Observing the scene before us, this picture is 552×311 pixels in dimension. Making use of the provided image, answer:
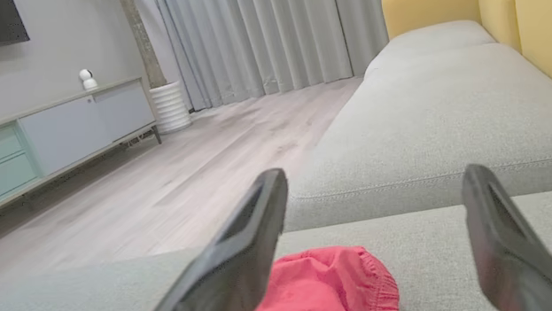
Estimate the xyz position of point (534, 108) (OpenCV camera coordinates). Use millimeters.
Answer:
(453, -83, 697)

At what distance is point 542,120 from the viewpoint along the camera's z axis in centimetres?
64.8

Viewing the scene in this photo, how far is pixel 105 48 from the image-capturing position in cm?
357.9

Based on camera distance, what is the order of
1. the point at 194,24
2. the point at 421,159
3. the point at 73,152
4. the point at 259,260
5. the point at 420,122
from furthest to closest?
the point at 194,24 > the point at 73,152 > the point at 420,122 > the point at 421,159 > the point at 259,260

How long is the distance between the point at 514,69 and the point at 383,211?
62.2 cm

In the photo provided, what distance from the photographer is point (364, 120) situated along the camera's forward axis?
3.095 feet

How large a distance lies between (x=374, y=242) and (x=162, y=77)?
142.13 inches

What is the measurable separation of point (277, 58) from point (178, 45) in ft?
3.157

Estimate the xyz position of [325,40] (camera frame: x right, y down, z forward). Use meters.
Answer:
(0.441, -1.032, 3.882)

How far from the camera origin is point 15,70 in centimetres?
290.5

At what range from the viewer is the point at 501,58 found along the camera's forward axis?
3.807ft

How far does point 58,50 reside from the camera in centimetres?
319.6

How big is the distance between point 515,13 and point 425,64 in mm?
468

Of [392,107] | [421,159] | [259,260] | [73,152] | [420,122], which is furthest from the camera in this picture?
[73,152]

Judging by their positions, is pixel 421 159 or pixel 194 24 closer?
pixel 421 159

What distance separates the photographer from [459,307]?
11.55 inches

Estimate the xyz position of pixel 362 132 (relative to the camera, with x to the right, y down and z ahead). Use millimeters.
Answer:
(171, -46, 853)

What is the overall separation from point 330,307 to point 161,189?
6.879 feet

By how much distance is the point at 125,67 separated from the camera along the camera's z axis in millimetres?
3728

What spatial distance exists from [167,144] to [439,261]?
3.078 m

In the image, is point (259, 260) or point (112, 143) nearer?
point (259, 260)

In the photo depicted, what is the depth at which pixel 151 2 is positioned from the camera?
416.3 cm

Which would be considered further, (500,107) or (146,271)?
(500,107)
